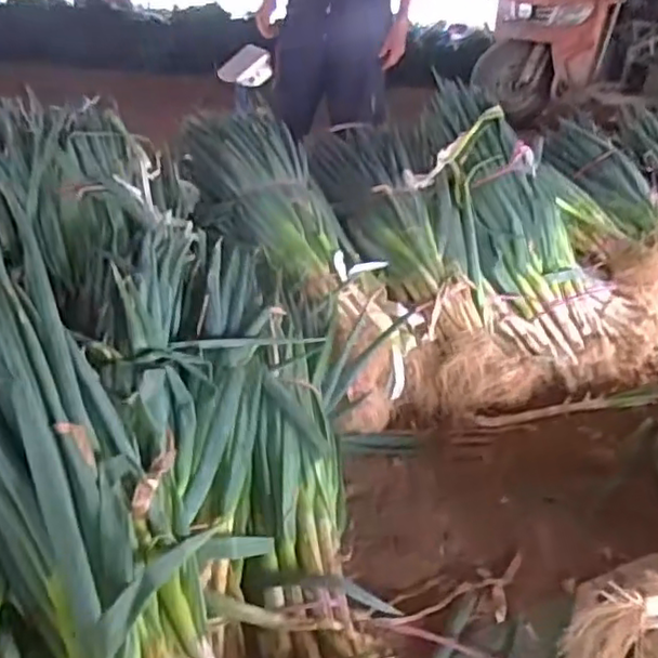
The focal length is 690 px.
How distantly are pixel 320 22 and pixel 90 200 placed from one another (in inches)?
48.43

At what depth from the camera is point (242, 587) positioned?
94.0cm

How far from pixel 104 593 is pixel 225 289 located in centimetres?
68.2

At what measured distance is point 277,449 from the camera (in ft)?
3.624

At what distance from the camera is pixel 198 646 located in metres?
0.815

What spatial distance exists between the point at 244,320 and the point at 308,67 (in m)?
1.354

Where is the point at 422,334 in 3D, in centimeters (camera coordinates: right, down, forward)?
(20.6, 1.3, 151.4)

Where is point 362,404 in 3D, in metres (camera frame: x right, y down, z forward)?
(0.065, 0.148, 1.355)

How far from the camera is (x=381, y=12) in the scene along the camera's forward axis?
7.289 feet

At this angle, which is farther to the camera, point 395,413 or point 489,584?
point 395,413

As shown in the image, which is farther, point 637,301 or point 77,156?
point 637,301

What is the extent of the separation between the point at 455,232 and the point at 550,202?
0.285 m

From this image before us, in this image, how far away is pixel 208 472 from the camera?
1.007 m

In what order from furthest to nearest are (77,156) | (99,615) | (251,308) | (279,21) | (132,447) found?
(279,21), (77,156), (251,308), (132,447), (99,615)

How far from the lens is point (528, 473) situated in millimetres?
1396

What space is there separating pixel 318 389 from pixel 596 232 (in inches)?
43.35

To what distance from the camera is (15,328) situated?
2.823 ft

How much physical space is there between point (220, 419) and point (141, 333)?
0.599 ft

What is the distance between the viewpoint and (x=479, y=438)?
1477 millimetres

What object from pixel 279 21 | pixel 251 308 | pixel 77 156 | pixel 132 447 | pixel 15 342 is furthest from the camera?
pixel 279 21

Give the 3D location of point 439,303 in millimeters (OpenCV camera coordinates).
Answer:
(252, -58, 1565)

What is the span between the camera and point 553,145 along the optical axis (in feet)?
7.755

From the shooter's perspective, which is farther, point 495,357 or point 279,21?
point 279,21
